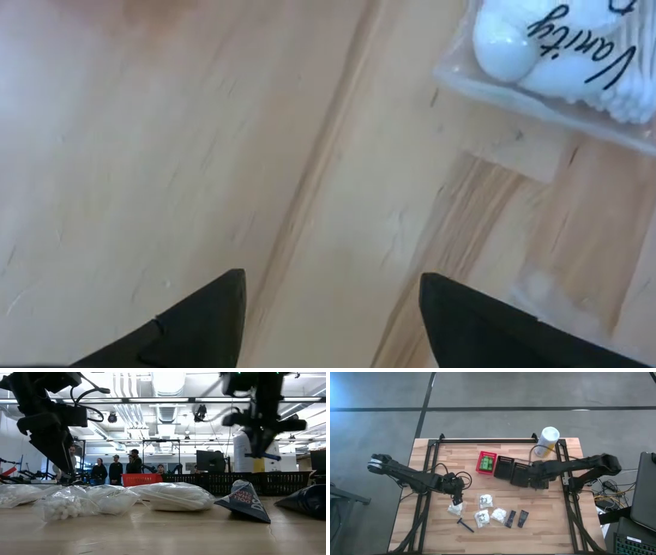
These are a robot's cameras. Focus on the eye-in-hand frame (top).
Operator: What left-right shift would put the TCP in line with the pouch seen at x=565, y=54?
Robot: 93 millimeters right.
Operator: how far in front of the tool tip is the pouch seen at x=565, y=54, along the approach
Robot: Roughly 65 millimeters.
